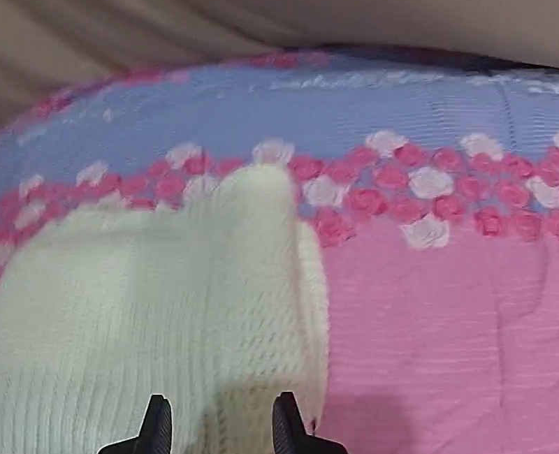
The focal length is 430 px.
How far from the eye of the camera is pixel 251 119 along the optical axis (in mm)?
450

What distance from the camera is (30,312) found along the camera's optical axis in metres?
0.231

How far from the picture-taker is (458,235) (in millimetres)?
300

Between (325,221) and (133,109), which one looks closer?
(325,221)

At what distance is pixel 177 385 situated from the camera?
0.572 ft

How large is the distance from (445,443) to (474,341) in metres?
0.069

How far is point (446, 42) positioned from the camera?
0.435 meters

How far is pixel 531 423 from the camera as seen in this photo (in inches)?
7.68

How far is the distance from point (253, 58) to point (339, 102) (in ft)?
0.616

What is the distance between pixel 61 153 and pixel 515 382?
20.79 inches

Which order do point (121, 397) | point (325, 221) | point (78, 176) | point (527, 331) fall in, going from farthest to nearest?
point (78, 176)
point (325, 221)
point (527, 331)
point (121, 397)

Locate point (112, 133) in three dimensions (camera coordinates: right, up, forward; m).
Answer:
(-0.201, 0.121, 0.489)

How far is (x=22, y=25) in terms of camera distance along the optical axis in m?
0.498

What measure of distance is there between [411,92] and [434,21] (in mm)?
89

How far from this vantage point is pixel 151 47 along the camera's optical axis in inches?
21.74

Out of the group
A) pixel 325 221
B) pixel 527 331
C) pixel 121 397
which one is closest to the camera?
pixel 121 397

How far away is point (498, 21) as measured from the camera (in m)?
0.378

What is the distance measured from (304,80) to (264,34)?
87mm

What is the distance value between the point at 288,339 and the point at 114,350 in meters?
0.098

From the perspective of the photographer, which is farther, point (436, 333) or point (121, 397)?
point (436, 333)

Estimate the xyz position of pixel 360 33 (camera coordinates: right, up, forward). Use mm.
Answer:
(102, 235, 470)

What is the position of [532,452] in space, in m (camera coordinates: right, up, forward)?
(0.148, -0.116, 0.183)

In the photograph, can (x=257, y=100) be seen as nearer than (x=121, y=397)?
No
